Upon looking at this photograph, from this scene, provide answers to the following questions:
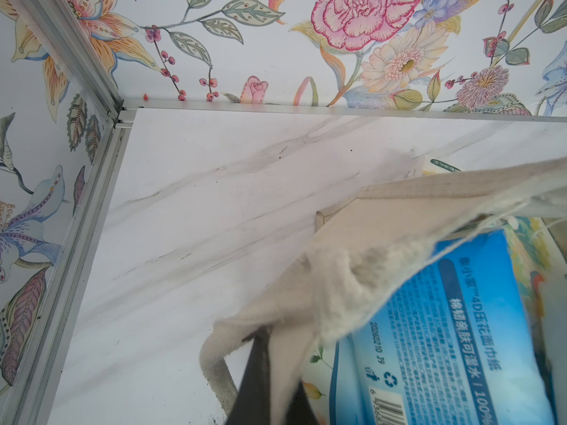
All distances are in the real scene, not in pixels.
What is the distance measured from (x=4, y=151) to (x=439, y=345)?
467mm

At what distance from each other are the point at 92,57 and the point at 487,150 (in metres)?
0.711

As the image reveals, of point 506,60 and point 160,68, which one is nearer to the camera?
point 160,68

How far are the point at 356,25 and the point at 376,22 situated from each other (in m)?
0.030

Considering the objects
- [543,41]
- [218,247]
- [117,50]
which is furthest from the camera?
[543,41]

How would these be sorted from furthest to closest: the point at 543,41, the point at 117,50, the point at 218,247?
the point at 543,41, the point at 117,50, the point at 218,247

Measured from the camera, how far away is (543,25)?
39.6 centimetres

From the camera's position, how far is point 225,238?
34.5cm

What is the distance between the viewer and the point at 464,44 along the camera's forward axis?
412 mm

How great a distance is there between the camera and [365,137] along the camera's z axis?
0.444m

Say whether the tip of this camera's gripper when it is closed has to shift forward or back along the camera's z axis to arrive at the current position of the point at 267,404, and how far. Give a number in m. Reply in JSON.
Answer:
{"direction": "back", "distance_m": 0.033}

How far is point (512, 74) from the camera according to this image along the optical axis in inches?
18.38

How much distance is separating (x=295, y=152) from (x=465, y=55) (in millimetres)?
337

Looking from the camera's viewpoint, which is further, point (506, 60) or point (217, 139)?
point (506, 60)

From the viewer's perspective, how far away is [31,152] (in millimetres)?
307

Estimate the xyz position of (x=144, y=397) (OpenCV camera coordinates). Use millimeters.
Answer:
(-157, 195, 264)

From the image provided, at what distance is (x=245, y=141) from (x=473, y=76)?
1.470ft

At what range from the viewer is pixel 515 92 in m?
0.505

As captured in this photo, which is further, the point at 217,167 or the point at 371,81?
the point at 371,81

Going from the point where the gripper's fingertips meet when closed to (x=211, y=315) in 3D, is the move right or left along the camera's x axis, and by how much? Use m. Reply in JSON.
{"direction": "left", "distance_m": 0.089}

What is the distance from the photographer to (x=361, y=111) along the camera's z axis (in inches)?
19.18

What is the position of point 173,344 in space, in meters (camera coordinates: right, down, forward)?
(-0.134, 0.150, 0.287)

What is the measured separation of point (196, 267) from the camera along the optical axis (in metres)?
0.324

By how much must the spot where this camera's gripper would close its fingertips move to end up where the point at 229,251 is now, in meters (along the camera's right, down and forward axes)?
(-0.074, 0.003, 0.242)

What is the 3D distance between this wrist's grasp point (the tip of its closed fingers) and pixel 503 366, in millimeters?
118

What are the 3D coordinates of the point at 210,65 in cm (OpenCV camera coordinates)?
(-12.9, -24.2, 40.8)

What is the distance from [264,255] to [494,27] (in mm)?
499
